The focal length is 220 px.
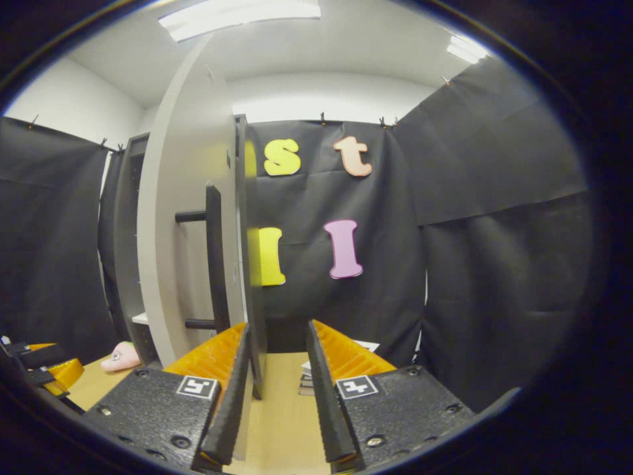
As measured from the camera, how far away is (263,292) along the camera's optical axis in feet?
2.836

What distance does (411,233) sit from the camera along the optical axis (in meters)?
0.935

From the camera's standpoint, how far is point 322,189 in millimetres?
945

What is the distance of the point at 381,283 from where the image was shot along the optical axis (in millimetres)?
903

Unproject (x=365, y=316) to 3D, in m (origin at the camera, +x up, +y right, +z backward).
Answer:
(-0.400, 0.236, -0.884)

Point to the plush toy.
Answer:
[120,356]

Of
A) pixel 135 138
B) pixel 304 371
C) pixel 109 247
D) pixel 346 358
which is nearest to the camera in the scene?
pixel 346 358

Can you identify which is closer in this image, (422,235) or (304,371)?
(304,371)

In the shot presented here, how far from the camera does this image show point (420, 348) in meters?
0.877

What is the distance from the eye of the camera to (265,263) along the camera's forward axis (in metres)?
0.884

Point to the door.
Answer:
[180,231]

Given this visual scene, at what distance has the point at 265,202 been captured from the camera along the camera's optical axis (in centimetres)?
92.4

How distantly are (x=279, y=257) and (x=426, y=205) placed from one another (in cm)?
72.7

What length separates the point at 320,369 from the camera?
0.278ft

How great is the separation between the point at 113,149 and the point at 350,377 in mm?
1422

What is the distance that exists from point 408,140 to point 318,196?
590mm

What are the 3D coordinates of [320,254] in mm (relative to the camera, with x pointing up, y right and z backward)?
(-85, 20, -903)

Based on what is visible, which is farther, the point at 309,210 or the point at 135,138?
the point at 309,210

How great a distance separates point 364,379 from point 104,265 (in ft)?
4.220
